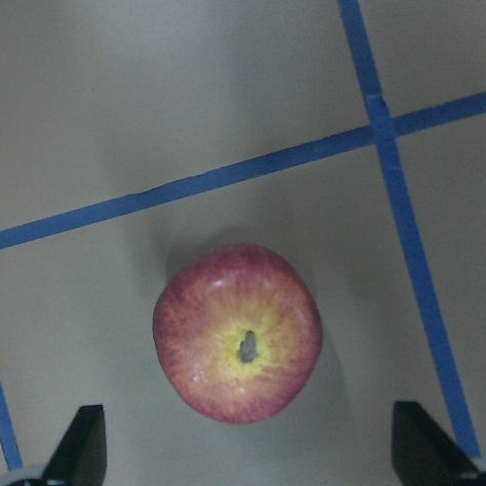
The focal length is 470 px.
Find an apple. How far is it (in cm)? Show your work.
Location: (237, 323)
Edge pixels: (190, 262), (286, 405)
Apparent size = √((286 - 190)² + (405 - 262)²) = 172 px
Actual size ≈ 7.7 cm
Distance = focal length · actual size / apparent size = 470 · 7.7 / 172 = 21.0 cm
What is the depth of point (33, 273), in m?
0.256
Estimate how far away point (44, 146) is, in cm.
25.2
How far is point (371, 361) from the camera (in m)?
0.238
